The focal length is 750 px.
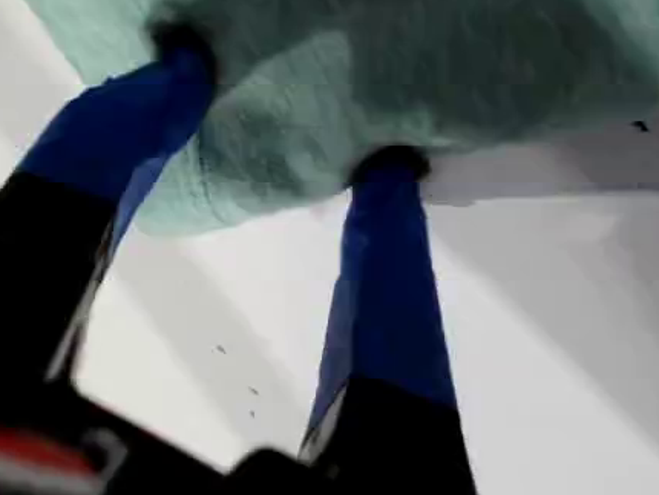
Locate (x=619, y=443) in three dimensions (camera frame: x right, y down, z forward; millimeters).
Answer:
(66, 45, 171)

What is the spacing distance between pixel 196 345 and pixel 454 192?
114 mm

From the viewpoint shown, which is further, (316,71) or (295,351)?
(295,351)

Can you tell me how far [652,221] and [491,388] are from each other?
6.0cm

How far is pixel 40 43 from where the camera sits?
0.658 ft

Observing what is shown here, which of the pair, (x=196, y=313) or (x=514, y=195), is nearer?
(x=514, y=195)

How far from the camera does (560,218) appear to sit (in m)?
0.147

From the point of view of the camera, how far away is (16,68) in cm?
21.1

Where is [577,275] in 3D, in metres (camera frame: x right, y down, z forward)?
(0.049, 0.005, 0.148)

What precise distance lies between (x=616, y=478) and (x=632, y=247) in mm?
66

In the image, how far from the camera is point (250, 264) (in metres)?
0.202

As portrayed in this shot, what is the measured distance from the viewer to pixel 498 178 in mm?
148

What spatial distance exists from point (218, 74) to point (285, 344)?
0.287 feet

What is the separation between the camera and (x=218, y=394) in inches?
9.73

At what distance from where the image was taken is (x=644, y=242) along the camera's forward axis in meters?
0.141

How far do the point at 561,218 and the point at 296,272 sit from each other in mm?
74

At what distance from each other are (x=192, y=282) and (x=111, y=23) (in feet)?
0.263

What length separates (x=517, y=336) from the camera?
0.542 feet

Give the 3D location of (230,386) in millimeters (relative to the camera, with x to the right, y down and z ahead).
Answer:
(-31, 44, 240)

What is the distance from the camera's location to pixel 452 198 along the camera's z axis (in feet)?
0.511
